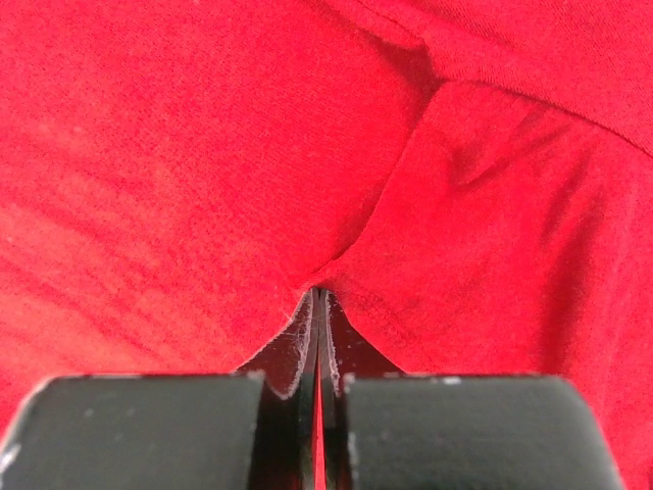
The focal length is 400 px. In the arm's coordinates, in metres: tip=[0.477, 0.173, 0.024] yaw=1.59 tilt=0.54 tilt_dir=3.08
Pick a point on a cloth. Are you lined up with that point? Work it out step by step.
Cloth: at (204, 184)
Going straight down, the gripper lands at: (318, 295)
Error right in the picture ≈ -0.040 m
Error up in the picture ≈ 0.044 m
Picture right, in the arm's axes = (cos(yaw), sin(yaw)) = (cos(1.59), sin(1.59)) = (-0.019, 1.000)
Picture up, in the arm's axes = (-sin(yaw), cos(yaw)) = (-1.000, -0.019)
Move = error right * picture right + error up * picture up = -0.040 * (-0.019, 1.000) + 0.044 * (-1.000, -0.019) = (-0.043, -0.041) m
New position = tip + move = (0.477, 0.173) + (-0.043, -0.041) = (0.434, 0.132) m
Distance to move = sqrt((-0.043)^2 + (-0.041)^2) = 0.059 m
Lined up (within 0.02 m)? 0.059 >= 0.02, so no
